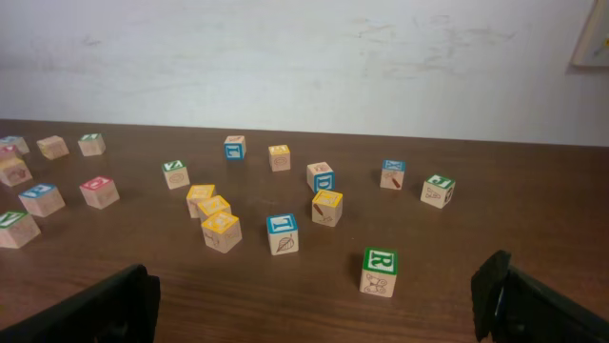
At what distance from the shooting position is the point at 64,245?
36.1 cm

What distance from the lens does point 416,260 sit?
332 millimetres

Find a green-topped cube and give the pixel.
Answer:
[380, 272]

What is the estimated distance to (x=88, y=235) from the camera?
1.235 feet

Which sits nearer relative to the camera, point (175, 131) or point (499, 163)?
point (499, 163)

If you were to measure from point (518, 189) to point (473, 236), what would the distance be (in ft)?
0.514

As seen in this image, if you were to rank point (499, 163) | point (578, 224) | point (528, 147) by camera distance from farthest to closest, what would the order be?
point (528, 147), point (499, 163), point (578, 224)

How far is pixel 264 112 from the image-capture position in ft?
2.119

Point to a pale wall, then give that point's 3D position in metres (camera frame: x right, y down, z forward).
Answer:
(304, 57), at (0.006, -0.211, 0.578)

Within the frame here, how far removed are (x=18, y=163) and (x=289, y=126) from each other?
18.18 inches

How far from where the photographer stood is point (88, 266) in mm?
331

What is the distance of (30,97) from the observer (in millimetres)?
722

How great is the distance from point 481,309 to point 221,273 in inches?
10.90

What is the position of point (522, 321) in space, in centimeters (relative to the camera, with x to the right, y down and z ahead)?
(5.3, 3.6, 7.3)

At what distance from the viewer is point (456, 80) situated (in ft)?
1.834

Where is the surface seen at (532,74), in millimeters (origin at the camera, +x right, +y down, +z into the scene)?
(403, -167, 535)

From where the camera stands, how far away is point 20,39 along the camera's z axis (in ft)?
2.138

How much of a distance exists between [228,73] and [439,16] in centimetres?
39.5

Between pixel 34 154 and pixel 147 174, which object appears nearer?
pixel 147 174
